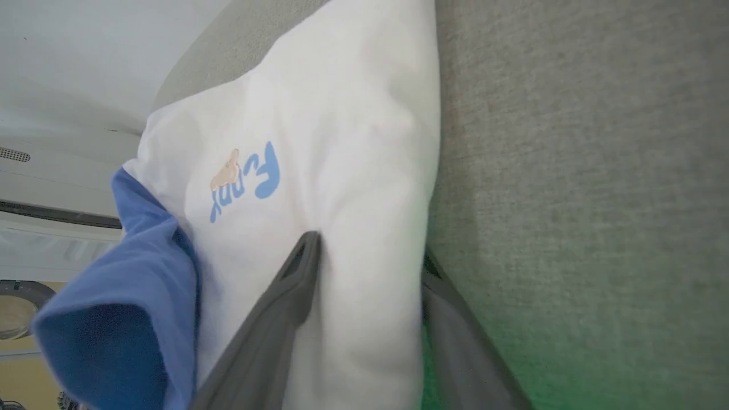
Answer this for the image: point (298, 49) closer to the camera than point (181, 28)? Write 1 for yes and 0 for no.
1
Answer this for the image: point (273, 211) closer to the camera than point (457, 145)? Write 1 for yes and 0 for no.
0
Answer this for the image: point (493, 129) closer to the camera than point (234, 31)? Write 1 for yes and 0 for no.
1
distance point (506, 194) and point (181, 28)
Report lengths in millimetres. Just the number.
680
